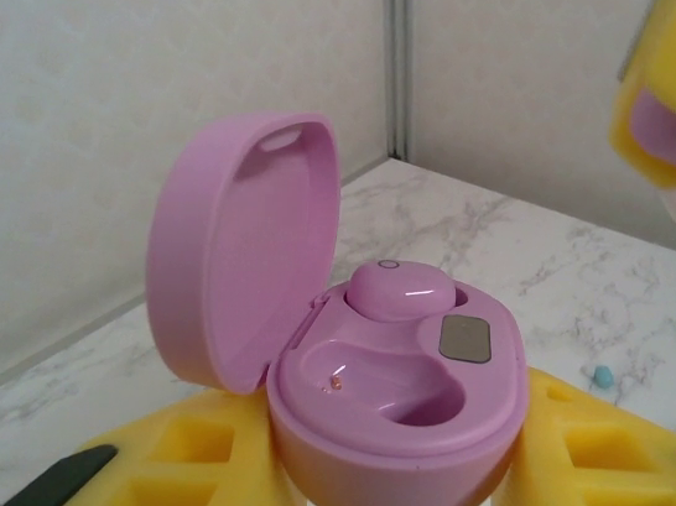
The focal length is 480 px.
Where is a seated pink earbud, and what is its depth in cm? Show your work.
Pixel: (389, 291)
Edge pixels: (347, 290), (455, 290)
Size in the image = 455 - 347 = 108 px
Real size ≈ 2.1 cm
Distance from the camera = focal length * real size / size in the image = 480 * 2.1 / 108 = 9.3 cm
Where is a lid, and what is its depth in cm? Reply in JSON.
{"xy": [245, 214], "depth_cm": 8.0}
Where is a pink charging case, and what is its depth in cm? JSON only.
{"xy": [391, 371], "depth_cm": 7.6}
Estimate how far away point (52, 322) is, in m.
0.515
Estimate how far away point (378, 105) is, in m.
0.836
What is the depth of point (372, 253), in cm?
62.8
